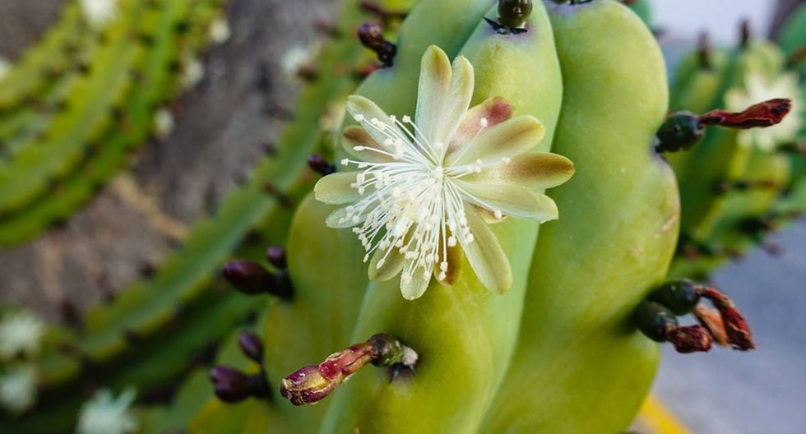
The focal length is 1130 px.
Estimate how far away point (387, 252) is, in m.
0.14
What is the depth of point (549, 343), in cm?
15.8
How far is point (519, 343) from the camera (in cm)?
15.8
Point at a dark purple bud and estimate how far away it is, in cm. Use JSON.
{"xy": [247, 276], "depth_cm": 16.5}
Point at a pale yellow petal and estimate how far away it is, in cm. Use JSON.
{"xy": [528, 172], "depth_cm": 13.9}
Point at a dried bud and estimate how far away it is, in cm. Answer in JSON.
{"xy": [342, 368], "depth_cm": 13.3}
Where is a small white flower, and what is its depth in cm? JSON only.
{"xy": [440, 180], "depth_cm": 13.9}
